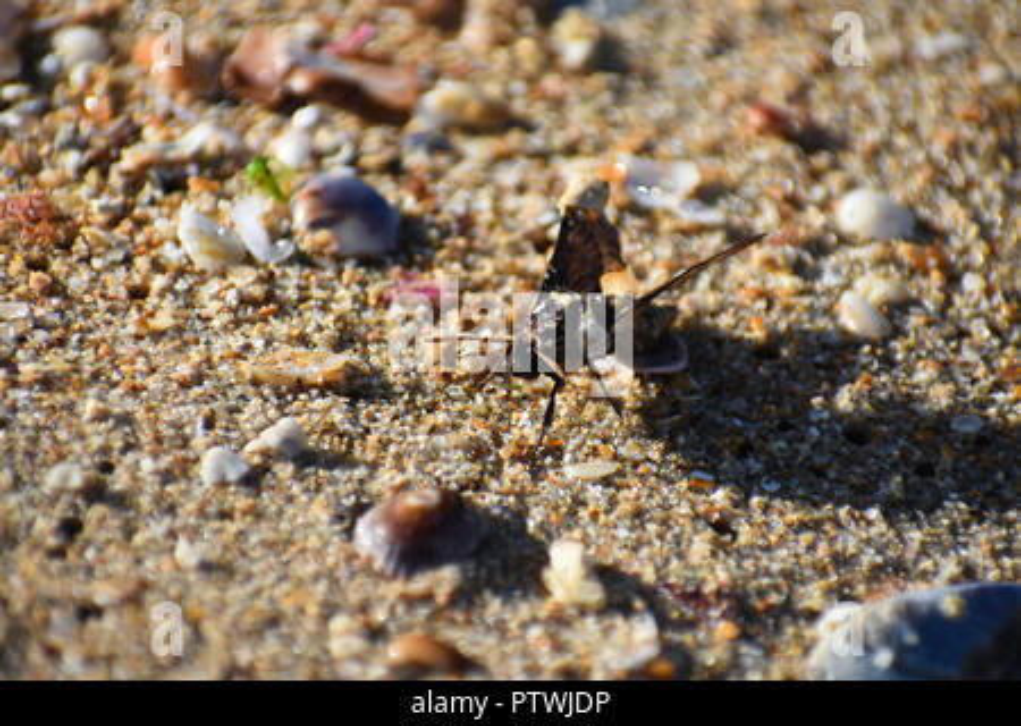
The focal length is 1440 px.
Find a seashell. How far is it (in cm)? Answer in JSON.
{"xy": [314, 76], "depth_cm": 18.2}
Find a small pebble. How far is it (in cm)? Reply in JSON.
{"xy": [418, 532], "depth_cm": 13.5}
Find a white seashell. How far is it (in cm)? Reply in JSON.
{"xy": [348, 214], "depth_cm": 16.5}
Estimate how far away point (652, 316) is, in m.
0.15
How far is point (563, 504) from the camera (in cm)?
14.2
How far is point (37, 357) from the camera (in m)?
0.15
